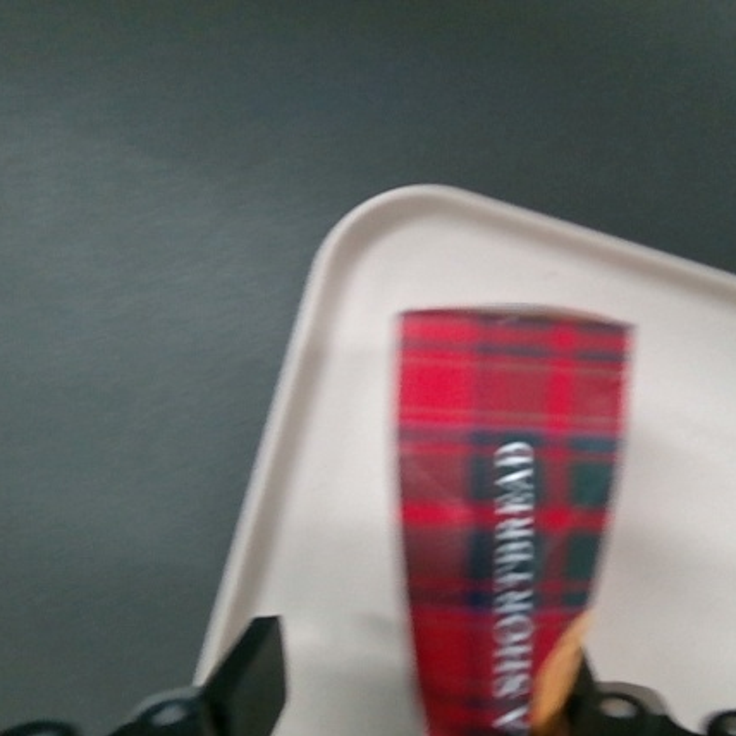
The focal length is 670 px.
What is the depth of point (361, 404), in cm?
21.2
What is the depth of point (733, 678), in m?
0.22
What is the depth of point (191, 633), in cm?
21.2
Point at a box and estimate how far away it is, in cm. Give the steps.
Position in the image: (511, 518)
Opposite edges: (404, 564), (595, 572)
Size in pixels = √((595 - 404)² + (572 - 564)²) = 191 px
Real size ≈ 3.2 cm
Distance = focal length · real size / size in pixels = 670 · 3.2 / 191 = 11.2 cm
